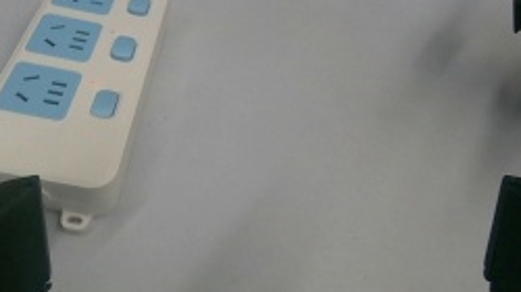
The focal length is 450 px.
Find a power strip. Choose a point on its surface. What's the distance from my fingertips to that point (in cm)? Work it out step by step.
Where the fingertips would meet: at (263, 190), depth: about 11.4 cm
Power strip: at (65, 88), depth: about 23.0 cm
Ahead = object depth - fingertip depth = 23.0 - 11.4 = 11.6 cm
Right of the fingertips: about -9.1 cm
Down from the fingertips: about -4.4 cm
Total distance = sqrt(ahead^2 + right^2 + down^2) = sqrt(11.6^2 + (-9.1)^2 + (-4.4)^2) = 15.4 cm
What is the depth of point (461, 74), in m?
0.35
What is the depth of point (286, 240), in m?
0.24
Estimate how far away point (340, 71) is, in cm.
32.4
